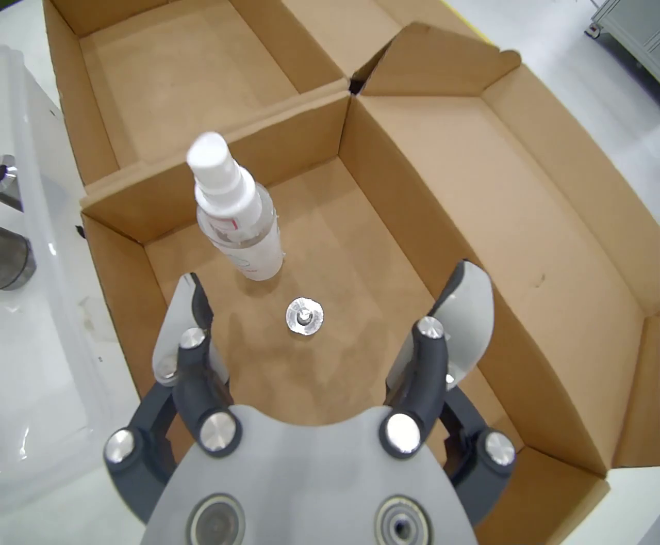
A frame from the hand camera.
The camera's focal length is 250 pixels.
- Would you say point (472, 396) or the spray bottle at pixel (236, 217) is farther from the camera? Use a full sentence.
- Of point (472, 396) and the spray bottle at pixel (236, 217), the more distant from the viewpoint is point (472, 396).
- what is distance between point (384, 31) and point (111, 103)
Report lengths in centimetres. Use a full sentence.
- The actual distance between point (384, 31) and point (111, 103) is close to 32.1 cm.
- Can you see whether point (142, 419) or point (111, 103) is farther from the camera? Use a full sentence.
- Between point (142, 419) and point (111, 103), the greater distance from the camera belongs to point (111, 103).
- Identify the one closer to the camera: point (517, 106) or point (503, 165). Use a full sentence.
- Between point (517, 106) and point (503, 165), the one more in the foreground is point (503, 165).
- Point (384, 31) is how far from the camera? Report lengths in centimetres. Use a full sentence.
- The range from the camera to point (384, 31) is 27.8 cm.
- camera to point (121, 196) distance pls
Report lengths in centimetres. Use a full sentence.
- Seen from the camera, point (121, 196) lies at a depth of 16.1 cm.
